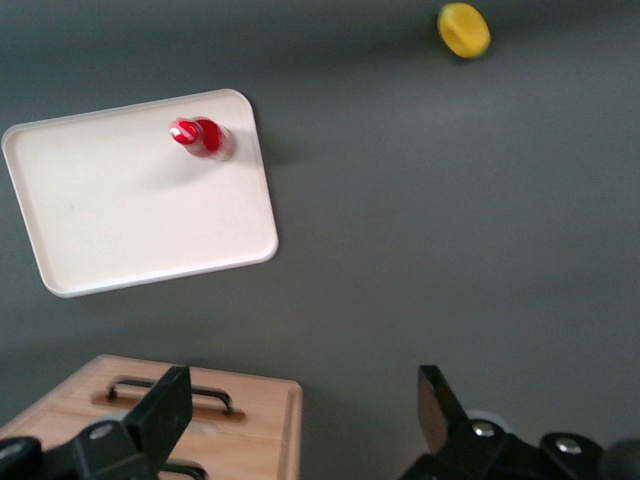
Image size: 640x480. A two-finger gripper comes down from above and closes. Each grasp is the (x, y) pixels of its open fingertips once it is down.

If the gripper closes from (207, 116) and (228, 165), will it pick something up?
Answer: No

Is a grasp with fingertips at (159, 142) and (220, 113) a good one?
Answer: Yes

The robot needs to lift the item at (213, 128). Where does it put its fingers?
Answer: [[176, 105], [212, 162]]

